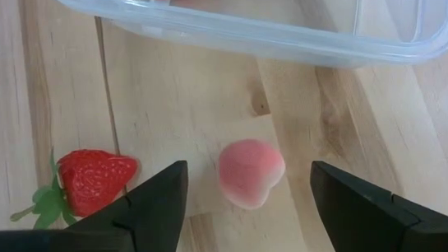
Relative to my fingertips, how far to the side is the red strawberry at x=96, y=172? Left: 0.071 meters.
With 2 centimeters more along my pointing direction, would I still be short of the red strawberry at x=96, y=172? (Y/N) N.
